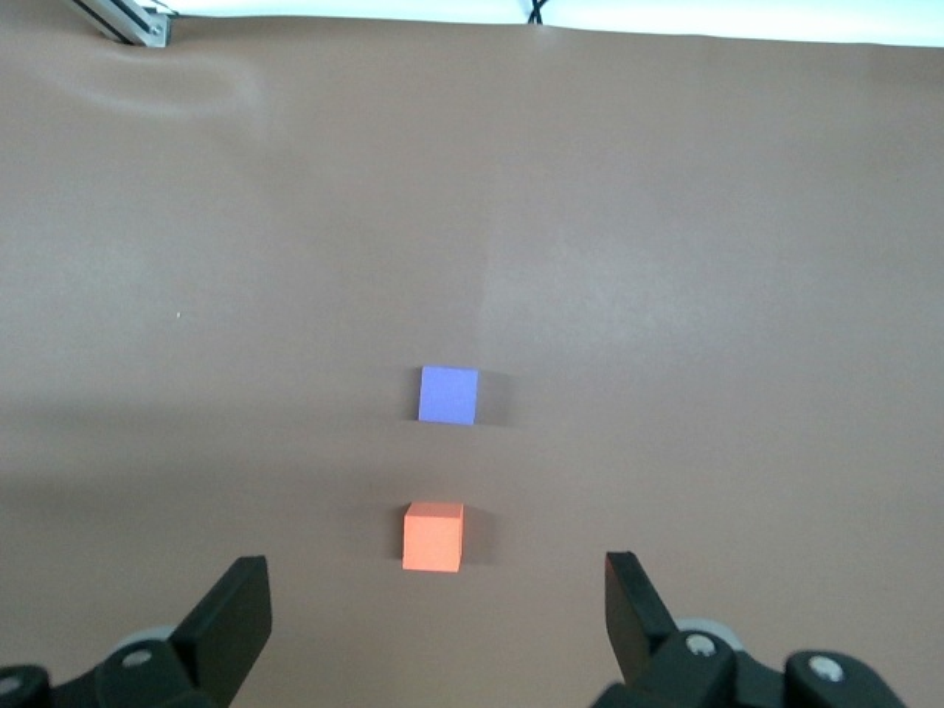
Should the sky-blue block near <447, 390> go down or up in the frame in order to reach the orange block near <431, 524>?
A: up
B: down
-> B: down
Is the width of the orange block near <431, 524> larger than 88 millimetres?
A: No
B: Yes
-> A: No
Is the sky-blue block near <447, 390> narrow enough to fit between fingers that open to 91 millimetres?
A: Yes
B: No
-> A: Yes
